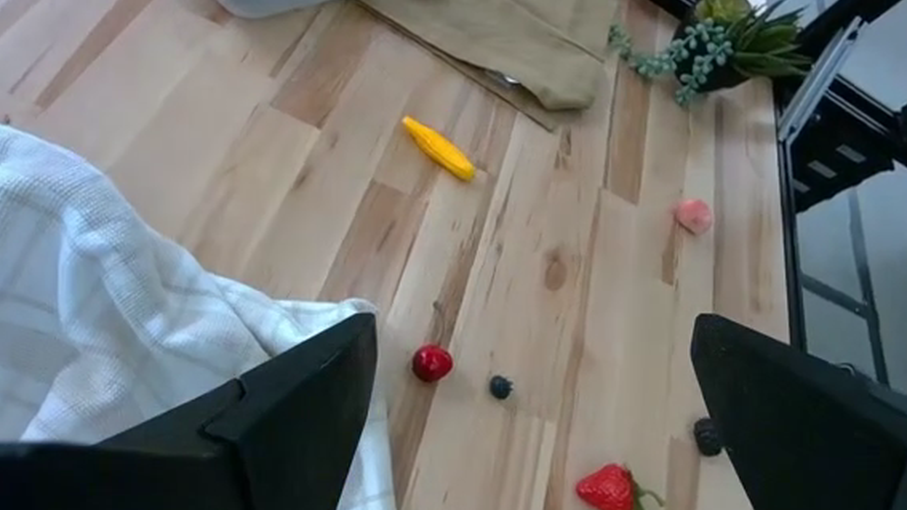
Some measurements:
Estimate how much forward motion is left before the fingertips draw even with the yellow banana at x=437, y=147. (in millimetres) Around 289 millimetres to go.
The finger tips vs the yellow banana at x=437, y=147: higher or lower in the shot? In the shot, the finger tips appear lower than the yellow banana at x=437, y=147.
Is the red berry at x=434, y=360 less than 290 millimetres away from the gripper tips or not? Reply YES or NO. YES
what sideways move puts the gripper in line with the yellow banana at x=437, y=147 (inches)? 2.2 inches left, approximately.
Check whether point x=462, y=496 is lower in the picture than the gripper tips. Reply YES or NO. YES.
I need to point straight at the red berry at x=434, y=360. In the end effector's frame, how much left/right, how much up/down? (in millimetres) It's 49 millimetres left and 113 millimetres down.
